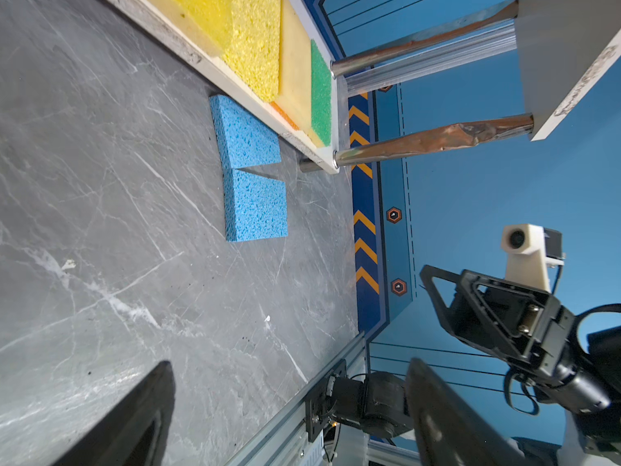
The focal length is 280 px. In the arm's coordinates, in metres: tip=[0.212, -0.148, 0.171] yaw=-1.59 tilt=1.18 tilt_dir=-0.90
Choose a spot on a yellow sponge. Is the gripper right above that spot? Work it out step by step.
Yellow sponge: pixel (193, 0)
Spot straight below the gripper: (51, 331)
Gap right in the picture ~ 0.016 m
Gap up in the picture ~ 0.192 m
Picture right, in the arm's axes = (cos(yaw), sin(yaw)) = (cos(-1.59), sin(-1.59)) = (-0.019, -1.000)
Picture up, in the arm's axes = (-sin(yaw), cos(yaw)) = (1.000, -0.019)
Move = gap right * picture right + gap up * picture up = 0.016 * (-0.019, -1.000) + 0.192 * (1.000, -0.019) = (0.192, -0.020) m
Target = tip + move = (0.212, -0.148) + (0.192, -0.020) = (0.404, -0.168) m
Length of the move = sqrt(0.192**2 + (-0.020)**2) = 0.193 m
Lined up (within 0.02 m)? 0.193 >= 0.02, so no
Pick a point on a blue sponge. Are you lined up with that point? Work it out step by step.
Blue sponge: pixel (248, 143)
Spot straight below the gripper: (51, 331)
Gap right in the picture ~ 0.172 m
Gap up in the picture ~ 0.177 m
Picture right, in the arm's axes = (cos(yaw), sin(yaw)) = (cos(-1.59), sin(-1.59)) = (-0.019, -1.000)
Picture up, in the arm's axes = (-sin(yaw), cos(yaw)) = (1.000, -0.019)
Move = gap right * picture right + gap up * picture up = 0.172 * (-0.019, -1.000) + 0.177 * (1.000, -0.019) = (0.174, -0.175) m
Target = tip + move = (0.212, -0.148) + (0.174, -0.175) = (0.386, -0.323) m
Length of the move = sqrt(0.174**2 + (-0.175)**2) = 0.247 m
Lined up (within 0.02 m)? 0.247 >= 0.02, so no
